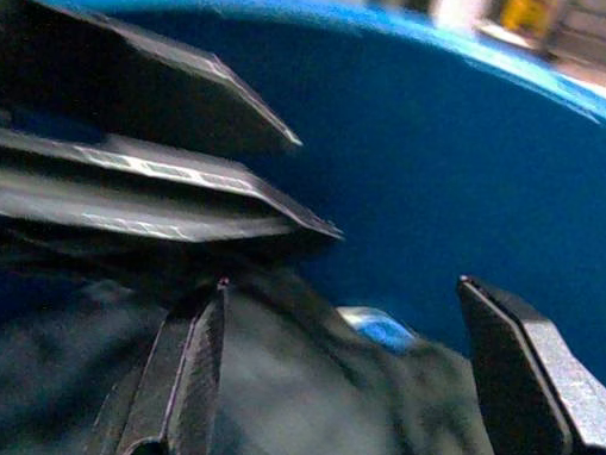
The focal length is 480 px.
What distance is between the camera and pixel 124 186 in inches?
3.41

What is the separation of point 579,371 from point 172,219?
7.2 centimetres

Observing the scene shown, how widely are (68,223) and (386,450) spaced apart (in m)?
0.17

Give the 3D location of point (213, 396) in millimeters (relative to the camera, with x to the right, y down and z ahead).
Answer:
(-17, 32, 91)

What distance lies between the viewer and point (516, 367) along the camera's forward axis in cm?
8.3

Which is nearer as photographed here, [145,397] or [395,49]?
[145,397]

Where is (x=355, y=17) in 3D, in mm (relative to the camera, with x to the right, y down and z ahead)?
(23, -90, 209)

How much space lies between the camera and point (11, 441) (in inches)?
6.10

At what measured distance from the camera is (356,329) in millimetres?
257

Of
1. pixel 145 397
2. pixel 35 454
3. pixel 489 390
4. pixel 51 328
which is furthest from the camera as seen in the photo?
pixel 51 328

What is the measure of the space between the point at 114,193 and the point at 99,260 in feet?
0.04

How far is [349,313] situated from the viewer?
27.9 centimetres

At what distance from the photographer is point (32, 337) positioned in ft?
0.61

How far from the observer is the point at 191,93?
11.4 cm

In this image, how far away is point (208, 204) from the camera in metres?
0.09

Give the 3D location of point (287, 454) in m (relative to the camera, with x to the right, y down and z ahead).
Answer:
(-0.006, 0.087, 0.183)

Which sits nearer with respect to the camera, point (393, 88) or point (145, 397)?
point (145, 397)

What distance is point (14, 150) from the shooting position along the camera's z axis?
80 millimetres

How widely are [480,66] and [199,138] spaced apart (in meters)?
0.13

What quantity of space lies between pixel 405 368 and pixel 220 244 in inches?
6.32

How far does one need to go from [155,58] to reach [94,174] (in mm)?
37

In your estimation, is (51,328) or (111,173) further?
(51,328)

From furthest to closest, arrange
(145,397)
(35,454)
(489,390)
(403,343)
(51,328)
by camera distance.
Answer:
1. (403,343)
2. (51,328)
3. (35,454)
4. (489,390)
5. (145,397)
